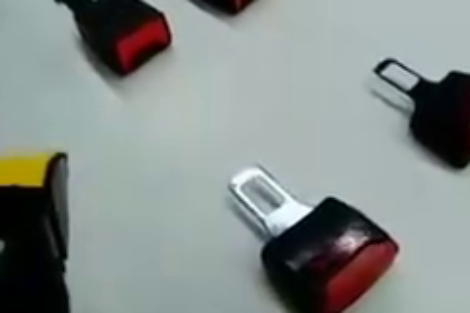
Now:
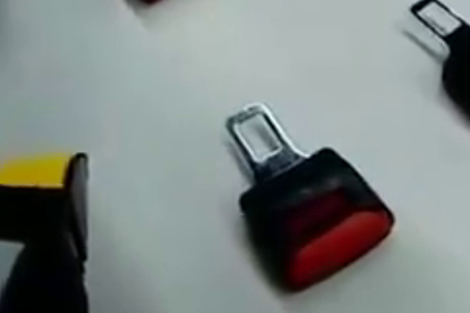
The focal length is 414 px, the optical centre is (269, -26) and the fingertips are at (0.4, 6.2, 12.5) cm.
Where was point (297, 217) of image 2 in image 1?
[318, 256]
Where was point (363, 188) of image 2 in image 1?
[368, 225]
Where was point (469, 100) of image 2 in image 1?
[436, 144]
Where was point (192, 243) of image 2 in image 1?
[216, 297]
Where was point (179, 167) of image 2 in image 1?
[186, 229]
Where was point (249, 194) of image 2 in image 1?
[270, 245]
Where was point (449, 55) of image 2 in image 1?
[414, 108]
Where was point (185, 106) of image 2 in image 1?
[179, 174]
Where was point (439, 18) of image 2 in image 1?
[400, 76]
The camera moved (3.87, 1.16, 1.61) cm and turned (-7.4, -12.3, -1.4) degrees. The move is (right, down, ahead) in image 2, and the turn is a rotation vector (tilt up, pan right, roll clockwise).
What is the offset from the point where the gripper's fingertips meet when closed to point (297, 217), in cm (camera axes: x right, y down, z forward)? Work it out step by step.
Same point in image 1: (318, 256)
Lens distortion: significant, but it mostly cancels in the depth
Without the rotation = (318, 256) rotated by (7.4, 12.3, 1.4) degrees = (398, 196)
Parallax in x = 398 - 297 = 101 px
Pixels from centre = 398 - 269 = 129 px
Depth = (focal length * move right - pixels from centre * move ahead) / parallax = (414 * 3.87 - 129 * 1.61) / 101 = (1602.18 - 207.69) / 101 = 1394.49 / 101 = 13.8 cm
Right of the camera ≈ 1.1 cm
Down from the camera ≈ 9.3 cm
Offset = (right, down, depth) - fingertips = (1.1, 9.3, 13.8) - (0.4, 6.2, 12.5) = (0.7, 3.1, 1.3) cm
Would closing now pinch that exact spot? no
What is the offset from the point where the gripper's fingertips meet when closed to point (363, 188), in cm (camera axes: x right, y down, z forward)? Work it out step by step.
Same point in image 1: (368, 225)
Lens distortion: significant, but it mostly cancels in the depth
Without the rotation = (368, 225) rotated by (7.4, 12.3, 1.4) degrees = (452, 175)
Parallax in x = 452 - 363 = 89 px
Pixels from centre = 452 - 269 = 183 px
Depth = (focal length * move right - pixels from centre * move ahead) / parallax = (414 * 3.87 - 183 * 1.61) / 89 = (1602.18 - 294.63) / 89 = 1307.55 / 89 = 14.7 cm
Right of the camera ≈ 3.7 cm
Down from the camera ≈ 8.6 cm
Offset = (right, down, depth) - fingertips = (3.7, 8.6, 14.7) - (0.4, 6.2, 12.5) = (3.3, 2.4, 2.2) cm
Would closing now pinch that exact spot? no
